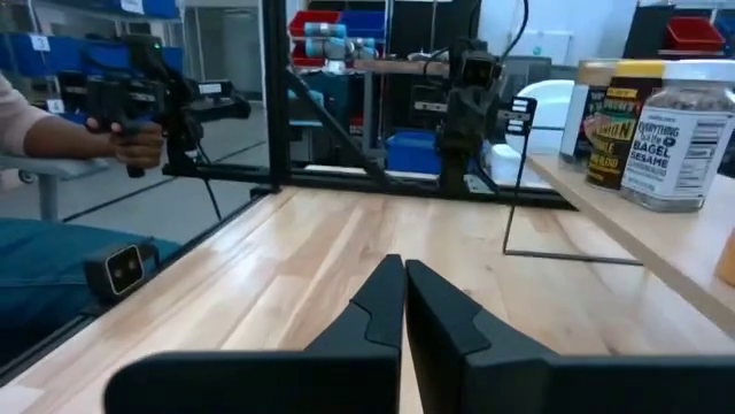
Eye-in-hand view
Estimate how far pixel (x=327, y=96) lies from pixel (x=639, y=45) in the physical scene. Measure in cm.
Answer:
317.5 cm.
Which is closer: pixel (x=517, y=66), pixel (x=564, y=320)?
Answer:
Pixel (x=564, y=320).
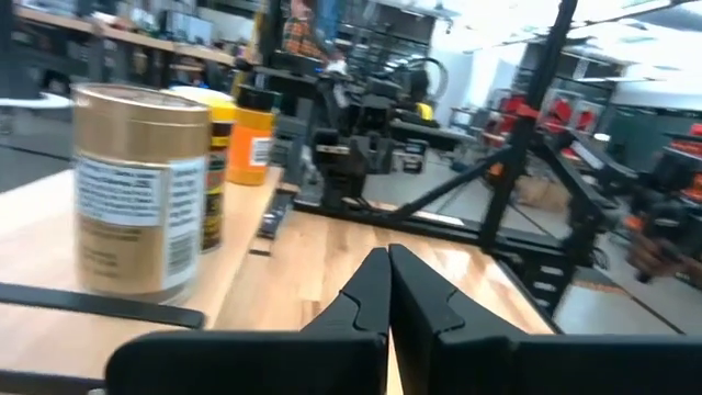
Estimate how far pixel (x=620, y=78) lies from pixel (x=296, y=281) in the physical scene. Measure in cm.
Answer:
594.6 cm.
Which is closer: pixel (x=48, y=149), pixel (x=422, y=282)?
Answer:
Pixel (x=422, y=282).
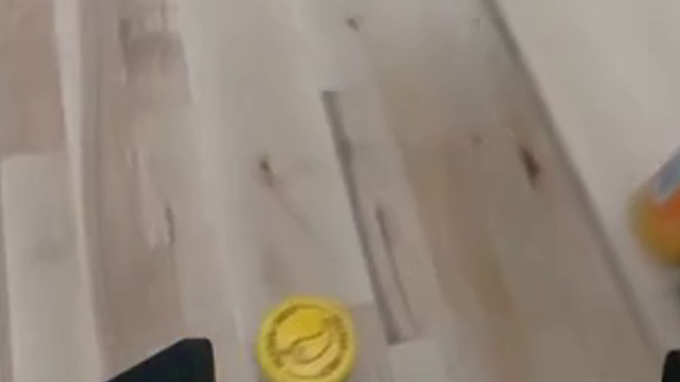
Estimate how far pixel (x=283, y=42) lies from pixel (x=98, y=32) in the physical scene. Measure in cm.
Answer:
13.4 cm.
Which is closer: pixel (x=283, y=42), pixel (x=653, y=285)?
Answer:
Pixel (x=653, y=285).
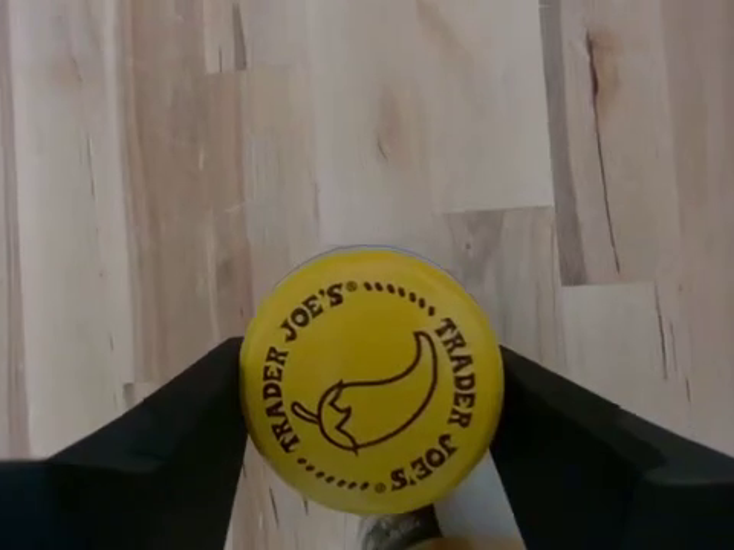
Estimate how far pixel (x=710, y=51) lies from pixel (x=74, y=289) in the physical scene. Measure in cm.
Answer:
26.6 cm.
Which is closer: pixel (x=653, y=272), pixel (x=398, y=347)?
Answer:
Pixel (x=398, y=347).
